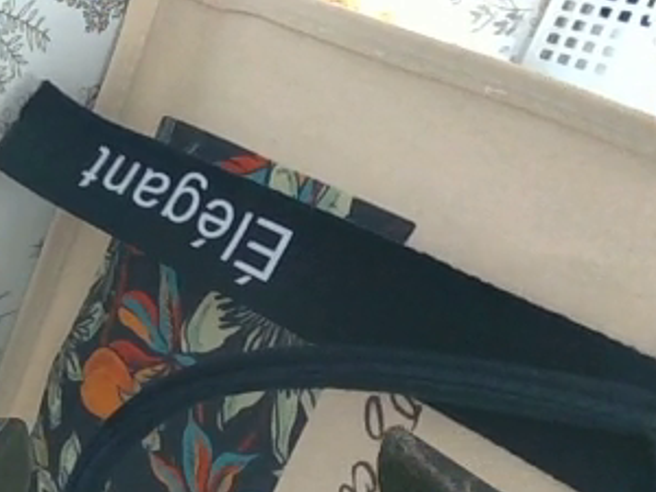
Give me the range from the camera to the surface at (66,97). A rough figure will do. 30 centimeters
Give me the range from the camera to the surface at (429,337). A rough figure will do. 23 centimeters
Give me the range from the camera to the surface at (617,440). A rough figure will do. 20 centimeters
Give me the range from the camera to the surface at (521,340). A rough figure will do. 22 centimeters
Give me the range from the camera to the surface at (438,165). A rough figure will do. 25 centimeters
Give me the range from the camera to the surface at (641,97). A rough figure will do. 56 centimeters
